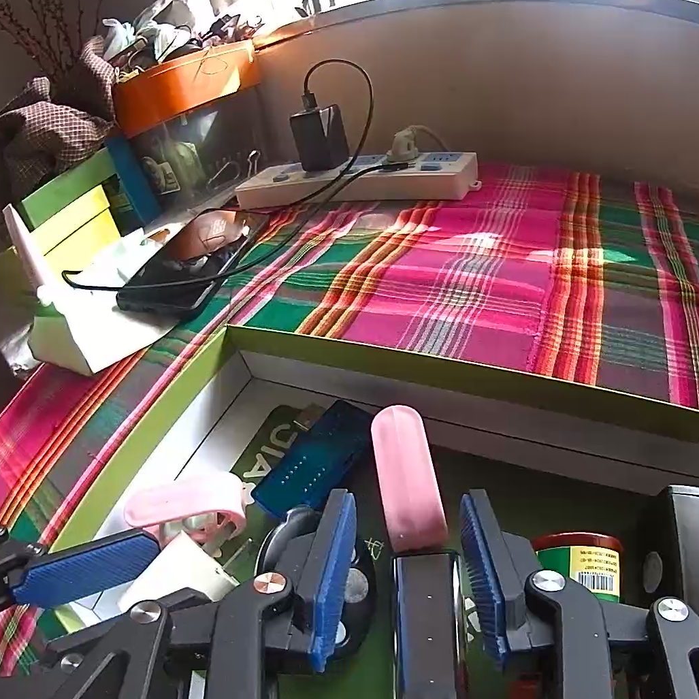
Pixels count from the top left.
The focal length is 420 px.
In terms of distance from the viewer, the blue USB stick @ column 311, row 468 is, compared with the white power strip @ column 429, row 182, closer.
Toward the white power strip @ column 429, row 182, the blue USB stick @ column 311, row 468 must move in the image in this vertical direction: up.
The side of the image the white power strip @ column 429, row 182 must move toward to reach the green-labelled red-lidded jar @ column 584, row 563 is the right.
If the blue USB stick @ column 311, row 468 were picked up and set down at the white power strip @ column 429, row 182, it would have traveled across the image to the right.
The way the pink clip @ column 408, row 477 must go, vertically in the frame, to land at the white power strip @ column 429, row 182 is up.
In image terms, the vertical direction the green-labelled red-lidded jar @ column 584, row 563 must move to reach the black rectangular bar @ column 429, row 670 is down.
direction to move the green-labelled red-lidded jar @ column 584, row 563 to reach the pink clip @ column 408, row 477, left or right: left
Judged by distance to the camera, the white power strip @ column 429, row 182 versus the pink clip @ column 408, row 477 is farther.
